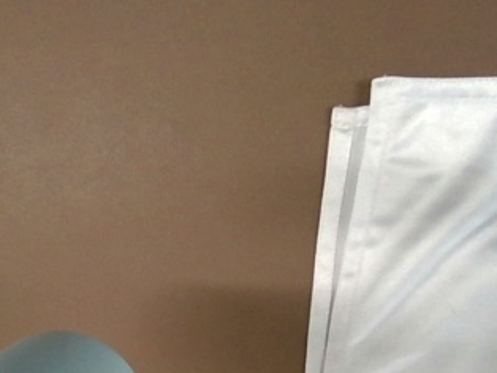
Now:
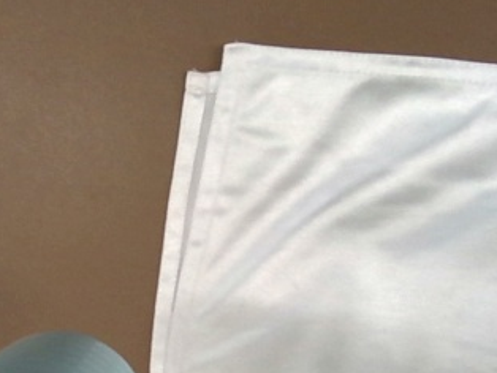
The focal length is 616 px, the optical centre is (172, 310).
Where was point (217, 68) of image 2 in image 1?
[365, 103]
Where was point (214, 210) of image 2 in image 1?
[366, 242]
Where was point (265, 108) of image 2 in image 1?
[415, 137]
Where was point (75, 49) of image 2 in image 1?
[217, 94]
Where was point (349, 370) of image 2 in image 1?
out of view
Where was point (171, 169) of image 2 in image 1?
[320, 204]
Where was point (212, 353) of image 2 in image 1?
out of view
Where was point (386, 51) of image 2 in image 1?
out of view
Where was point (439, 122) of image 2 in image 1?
out of view
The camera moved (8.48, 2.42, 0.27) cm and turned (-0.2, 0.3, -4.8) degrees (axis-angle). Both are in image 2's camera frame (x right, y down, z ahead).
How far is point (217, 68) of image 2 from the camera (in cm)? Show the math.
In image 1: (365, 103)
Lens distortion: small
Without the rotation = (365, 103) rotated by (0.2, -0.3, 4.8) degrees = (378, 118)
Parallax in x = 378 - 217 = 161 px
Pixels from centre = 378 - 172 = 206 px
Depth = (focal length * move right - pixels from centre * move ahead) / parallax = (616 * 8.48 - 206 * 0.27) / 161 = (5223.68 - 55.62) / 161 = 5168.06 / 161 = 32.1 cm
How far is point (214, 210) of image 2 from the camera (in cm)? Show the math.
In image 1: (366, 242)
Lens distortion: small
Without the rotation = (366, 242) rotated by (0.2, -0.3, 4.8) degrees = (368, 256)
Parallax in x = 368 - 214 = 154 px
Pixels from centre = 368 - 172 = 196 px
Depth = (focal length * move right - pixels from centre * move ahead) / parallax = (616 * 8.48 - 196 * 0.27) / 154 = (5223.68 - 52.92) / 154 = 5170.76 / 154 = 33.6 cm
